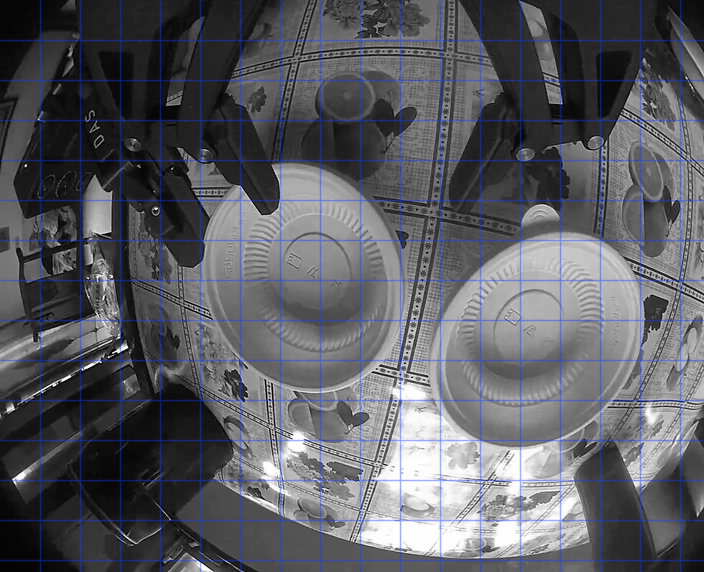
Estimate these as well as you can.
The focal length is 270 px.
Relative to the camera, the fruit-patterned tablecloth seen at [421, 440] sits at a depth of 21 cm.
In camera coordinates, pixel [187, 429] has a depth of 25 cm.
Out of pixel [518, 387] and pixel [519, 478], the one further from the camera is pixel [519, 478].
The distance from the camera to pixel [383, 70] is 15 cm.
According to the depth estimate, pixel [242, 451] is 30 cm from the camera.
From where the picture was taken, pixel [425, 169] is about 16 cm away.
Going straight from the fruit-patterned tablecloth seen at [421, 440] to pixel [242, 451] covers 25 cm.
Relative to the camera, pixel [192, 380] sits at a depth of 29 cm.
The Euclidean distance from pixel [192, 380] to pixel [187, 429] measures 7 cm.
